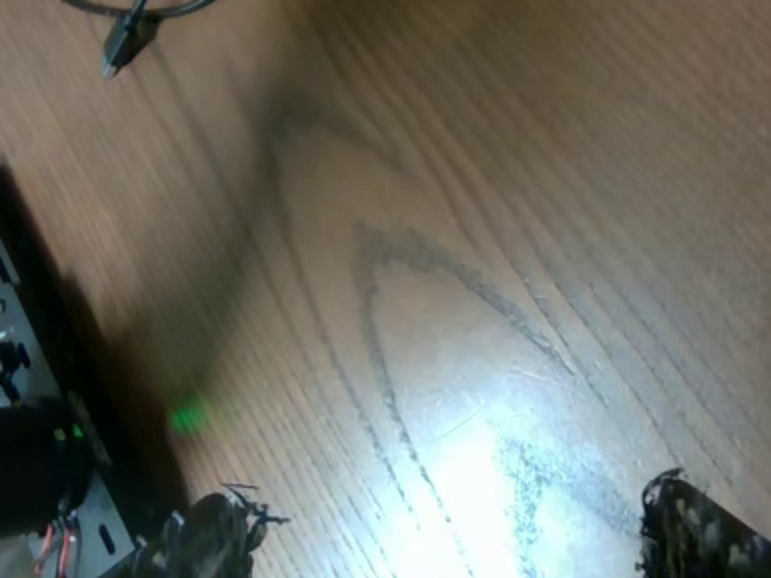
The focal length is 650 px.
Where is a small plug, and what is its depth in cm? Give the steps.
Position in the image: (131, 33)
Endpoints: (105, 60), (147, 17)
Apparent size = √((147 - 105)² + (60 - 17)²) = 60 px
Real size ≈ 3.4 cm
Distance from the camera = focal length × real size / apparent size = 650 × 3.4 / 60 = 36.8 cm
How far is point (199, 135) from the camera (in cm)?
32.5
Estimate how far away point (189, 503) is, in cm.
31.9
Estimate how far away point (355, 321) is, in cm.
27.7
